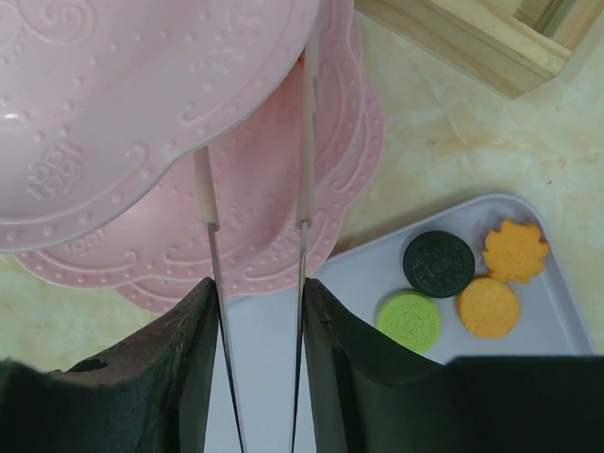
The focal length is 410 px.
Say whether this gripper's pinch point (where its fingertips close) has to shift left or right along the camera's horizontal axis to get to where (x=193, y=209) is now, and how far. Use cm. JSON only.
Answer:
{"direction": "left", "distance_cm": 3.5}

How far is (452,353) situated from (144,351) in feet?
0.881

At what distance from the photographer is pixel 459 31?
252 mm

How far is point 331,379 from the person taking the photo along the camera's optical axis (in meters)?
0.081

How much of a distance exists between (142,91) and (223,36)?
2.0cm

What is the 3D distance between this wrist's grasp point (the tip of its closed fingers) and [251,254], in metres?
0.027

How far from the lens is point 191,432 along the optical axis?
3.47 inches

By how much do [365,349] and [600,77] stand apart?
0.313 metres

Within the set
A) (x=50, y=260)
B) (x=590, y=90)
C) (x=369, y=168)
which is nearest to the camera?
(x=50, y=260)

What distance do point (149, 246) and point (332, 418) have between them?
0.416ft

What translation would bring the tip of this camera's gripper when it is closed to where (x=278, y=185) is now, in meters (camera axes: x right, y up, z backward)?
(0.004, 0.039, -0.028)

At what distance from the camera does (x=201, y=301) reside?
0.374 ft

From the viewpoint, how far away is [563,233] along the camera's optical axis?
0.298 metres

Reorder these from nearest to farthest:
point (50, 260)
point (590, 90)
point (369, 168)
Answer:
1. point (50, 260)
2. point (369, 168)
3. point (590, 90)

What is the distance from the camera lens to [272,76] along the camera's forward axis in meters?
0.081

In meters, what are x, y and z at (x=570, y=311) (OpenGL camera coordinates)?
(0.185, -0.059, -0.292)

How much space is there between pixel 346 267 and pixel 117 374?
23.9 centimetres

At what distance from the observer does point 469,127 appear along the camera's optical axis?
29.4 cm

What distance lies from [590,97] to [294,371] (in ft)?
0.928

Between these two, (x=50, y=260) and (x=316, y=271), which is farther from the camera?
(x=316, y=271)

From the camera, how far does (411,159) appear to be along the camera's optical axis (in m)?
0.294

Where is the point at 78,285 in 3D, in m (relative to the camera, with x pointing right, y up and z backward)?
(-0.096, -0.025, -0.168)

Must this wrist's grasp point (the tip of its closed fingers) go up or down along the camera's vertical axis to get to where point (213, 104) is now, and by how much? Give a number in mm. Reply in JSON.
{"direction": "up", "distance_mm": 46}

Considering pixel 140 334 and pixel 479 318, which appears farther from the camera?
pixel 479 318

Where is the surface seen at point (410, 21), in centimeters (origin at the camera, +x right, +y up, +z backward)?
(7.0, 13.4, -27.0)

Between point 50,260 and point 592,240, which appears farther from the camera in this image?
point 592,240

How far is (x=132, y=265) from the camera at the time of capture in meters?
0.175
